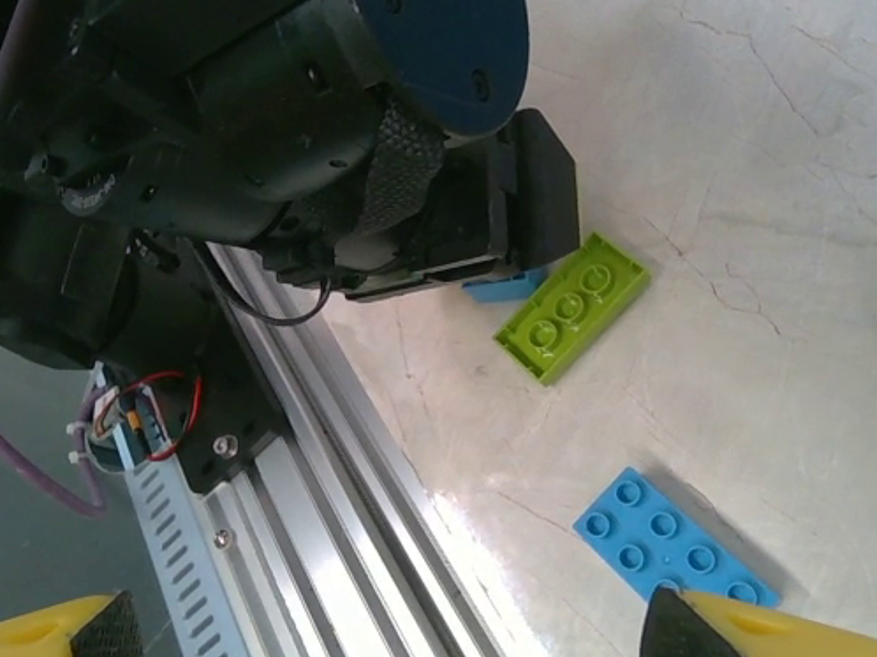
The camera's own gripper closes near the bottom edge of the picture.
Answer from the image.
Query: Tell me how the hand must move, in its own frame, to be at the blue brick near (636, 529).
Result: Right: 9.0 centimetres; down: 8.7 centimetres; forward: 12.8 centimetres.
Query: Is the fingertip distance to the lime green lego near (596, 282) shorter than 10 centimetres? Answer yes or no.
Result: No.
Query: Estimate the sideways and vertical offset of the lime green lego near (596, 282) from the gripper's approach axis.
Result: Right: 8.9 centimetres; down: 2.4 centimetres.
